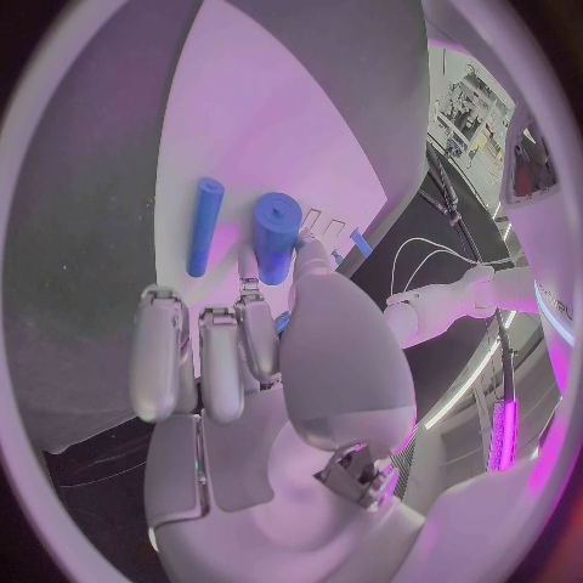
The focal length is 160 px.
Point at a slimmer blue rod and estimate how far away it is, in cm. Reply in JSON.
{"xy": [204, 226], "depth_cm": 7.6}
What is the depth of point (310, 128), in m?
0.086
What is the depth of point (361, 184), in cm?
17.9
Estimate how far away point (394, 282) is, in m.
0.679
